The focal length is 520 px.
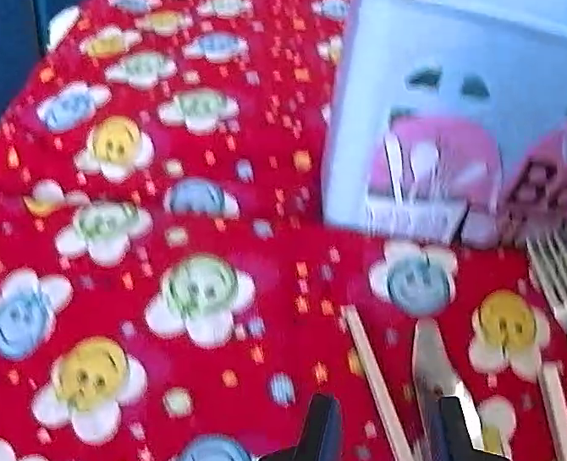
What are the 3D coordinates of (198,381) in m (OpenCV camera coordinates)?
(-0.031, 0.051, 0.175)

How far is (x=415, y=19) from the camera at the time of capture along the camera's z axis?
160mm

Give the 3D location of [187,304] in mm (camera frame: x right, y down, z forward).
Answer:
(-37, 27, 195)

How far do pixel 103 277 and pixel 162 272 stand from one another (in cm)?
2.5

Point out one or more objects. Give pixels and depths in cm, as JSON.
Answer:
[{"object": "knife", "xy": [432, 365], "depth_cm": 17.9}, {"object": "red smiley tablecloth", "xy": [89, 374], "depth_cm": 17.3}, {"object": "light blue utensil box", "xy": [520, 119], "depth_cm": 17.8}]

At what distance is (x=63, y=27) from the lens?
44.3cm

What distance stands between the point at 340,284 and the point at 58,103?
0.631 feet

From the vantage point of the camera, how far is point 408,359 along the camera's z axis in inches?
7.23

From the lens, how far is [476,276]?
0.693 ft

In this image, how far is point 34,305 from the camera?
0.190 m

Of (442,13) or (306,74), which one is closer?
(442,13)

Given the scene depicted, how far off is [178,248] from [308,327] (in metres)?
0.065

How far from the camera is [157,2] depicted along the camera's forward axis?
15.00 inches

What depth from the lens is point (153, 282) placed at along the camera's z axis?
0.663ft

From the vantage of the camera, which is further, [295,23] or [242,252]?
[295,23]

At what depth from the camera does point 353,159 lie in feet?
0.683

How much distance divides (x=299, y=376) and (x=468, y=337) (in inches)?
2.69
